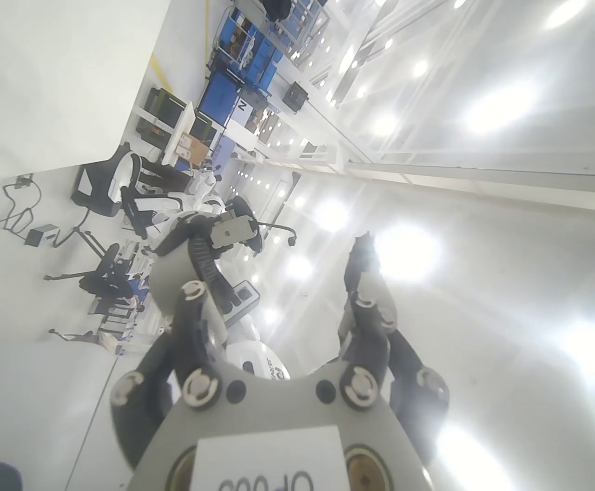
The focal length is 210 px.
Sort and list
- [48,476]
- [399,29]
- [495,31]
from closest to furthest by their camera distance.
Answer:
[48,476] → [495,31] → [399,29]

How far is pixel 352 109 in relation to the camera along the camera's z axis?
22.872 feet

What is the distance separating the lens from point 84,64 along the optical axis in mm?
337

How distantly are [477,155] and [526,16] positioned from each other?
2.473 metres

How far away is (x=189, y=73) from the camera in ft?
13.536

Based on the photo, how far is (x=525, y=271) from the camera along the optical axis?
3002 mm

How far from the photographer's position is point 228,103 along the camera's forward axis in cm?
633.0

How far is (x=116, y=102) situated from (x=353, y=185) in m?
6.518

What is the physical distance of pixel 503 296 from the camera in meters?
3.163

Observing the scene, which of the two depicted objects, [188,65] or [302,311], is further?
[302,311]

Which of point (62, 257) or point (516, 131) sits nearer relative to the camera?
point (62, 257)

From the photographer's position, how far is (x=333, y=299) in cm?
546.4

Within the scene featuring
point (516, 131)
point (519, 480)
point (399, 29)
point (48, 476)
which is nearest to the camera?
point (48, 476)

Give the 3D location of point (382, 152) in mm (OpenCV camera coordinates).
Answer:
(2796, -2652, 6012)

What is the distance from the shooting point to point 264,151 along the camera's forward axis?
7838mm

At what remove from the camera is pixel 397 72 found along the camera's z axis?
5.942m

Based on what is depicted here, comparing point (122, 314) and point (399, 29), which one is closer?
point (122, 314)

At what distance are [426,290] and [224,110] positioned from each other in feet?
23.899

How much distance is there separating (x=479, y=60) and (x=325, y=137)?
3939 mm

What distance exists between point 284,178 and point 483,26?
5936 millimetres

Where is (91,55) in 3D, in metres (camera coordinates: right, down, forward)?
(-0.323, -0.314, 0.344)

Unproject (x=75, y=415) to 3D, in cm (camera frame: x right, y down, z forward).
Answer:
(-32.6, 26.6, 32.0)

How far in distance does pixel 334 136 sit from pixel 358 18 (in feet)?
9.456
